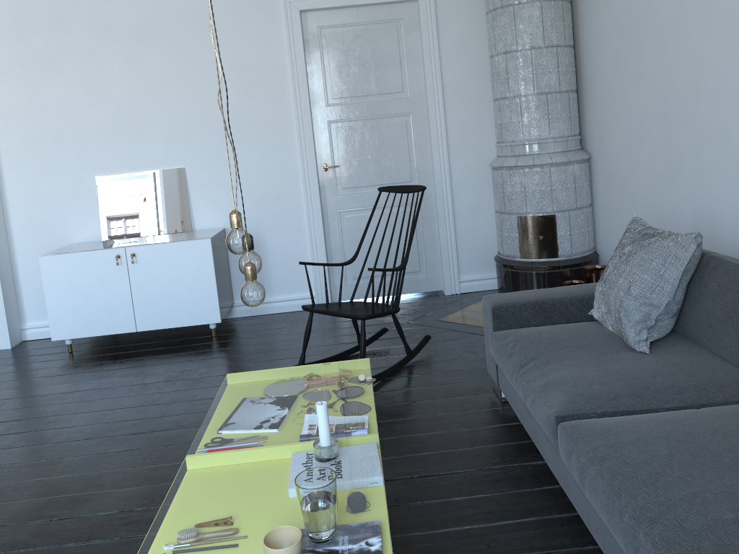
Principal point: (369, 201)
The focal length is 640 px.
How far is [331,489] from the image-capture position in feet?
4.78

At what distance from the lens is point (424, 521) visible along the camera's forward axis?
2174mm

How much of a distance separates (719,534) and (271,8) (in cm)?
442

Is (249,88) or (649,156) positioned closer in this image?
(649,156)

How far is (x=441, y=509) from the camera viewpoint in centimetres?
223

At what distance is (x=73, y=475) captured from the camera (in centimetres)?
275

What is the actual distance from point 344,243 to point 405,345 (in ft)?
5.26

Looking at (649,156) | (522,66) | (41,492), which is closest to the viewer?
(41,492)

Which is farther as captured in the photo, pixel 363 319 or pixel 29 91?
pixel 29 91

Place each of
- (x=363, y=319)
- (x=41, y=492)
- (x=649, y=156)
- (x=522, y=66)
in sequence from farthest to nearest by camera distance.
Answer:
1. (x=522, y=66)
2. (x=649, y=156)
3. (x=363, y=319)
4. (x=41, y=492)

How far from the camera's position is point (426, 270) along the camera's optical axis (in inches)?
205

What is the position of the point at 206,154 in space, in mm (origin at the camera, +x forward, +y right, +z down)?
(4984, -1282, -371)

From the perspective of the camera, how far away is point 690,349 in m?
2.46

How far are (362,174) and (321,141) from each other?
1.38 feet

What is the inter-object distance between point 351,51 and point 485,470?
3434 mm

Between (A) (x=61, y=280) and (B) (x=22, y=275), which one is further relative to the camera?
(B) (x=22, y=275)

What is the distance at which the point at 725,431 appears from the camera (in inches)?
71.3

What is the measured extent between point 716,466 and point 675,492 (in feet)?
0.57

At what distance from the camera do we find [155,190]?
16.3 feet

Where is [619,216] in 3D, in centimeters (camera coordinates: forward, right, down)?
(421, 165, 10)

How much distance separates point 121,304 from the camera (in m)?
4.51

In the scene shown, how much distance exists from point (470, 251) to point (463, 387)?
198 centimetres

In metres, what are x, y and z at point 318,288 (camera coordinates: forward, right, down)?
(5.10, -0.41, 0.70)
